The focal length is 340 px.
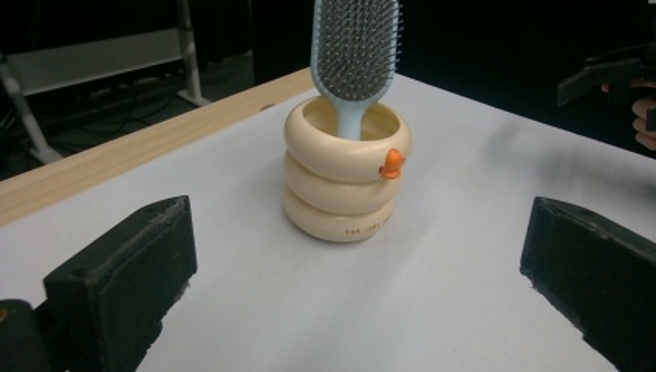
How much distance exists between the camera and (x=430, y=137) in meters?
0.465

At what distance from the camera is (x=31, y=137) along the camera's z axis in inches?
50.63

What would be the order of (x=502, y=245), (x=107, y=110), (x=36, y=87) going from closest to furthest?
(x=502, y=245) → (x=36, y=87) → (x=107, y=110)

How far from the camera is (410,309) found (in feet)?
0.817

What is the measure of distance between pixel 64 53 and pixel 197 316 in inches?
61.55

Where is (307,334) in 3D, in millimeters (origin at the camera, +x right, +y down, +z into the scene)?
(-13, 100, 225)

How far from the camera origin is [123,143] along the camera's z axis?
0.404 meters

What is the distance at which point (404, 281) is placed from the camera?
0.880 feet

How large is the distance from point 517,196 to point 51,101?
6.513 feet

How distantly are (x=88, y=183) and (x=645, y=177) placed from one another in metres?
0.669

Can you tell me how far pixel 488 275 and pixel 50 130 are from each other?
72.82 inches

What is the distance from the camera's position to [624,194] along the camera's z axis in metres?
0.401

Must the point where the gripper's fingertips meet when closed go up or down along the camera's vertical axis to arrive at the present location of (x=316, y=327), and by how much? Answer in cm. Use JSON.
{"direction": "down", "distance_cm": 9.1}

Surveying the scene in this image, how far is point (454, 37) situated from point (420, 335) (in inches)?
24.35

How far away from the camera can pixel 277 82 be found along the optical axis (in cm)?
59.3

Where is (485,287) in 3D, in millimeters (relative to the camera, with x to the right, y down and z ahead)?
(130, 84, 273)

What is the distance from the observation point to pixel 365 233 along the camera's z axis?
28.0 cm

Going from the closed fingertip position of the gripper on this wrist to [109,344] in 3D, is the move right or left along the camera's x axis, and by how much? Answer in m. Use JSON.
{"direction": "left", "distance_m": 0.048}

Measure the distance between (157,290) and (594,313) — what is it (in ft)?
0.303

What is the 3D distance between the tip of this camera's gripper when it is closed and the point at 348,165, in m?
0.126

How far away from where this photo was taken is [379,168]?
0.240 metres

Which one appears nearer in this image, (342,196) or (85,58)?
(342,196)

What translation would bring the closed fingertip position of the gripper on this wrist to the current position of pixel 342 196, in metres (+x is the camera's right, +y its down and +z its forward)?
(0.002, 0.001, 0.140)

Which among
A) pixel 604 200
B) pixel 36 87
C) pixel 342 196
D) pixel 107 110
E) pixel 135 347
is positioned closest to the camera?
pixel 135 347

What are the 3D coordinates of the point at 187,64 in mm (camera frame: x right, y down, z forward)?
(-706, -616, 1700)

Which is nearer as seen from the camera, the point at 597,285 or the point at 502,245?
the point at 597,285
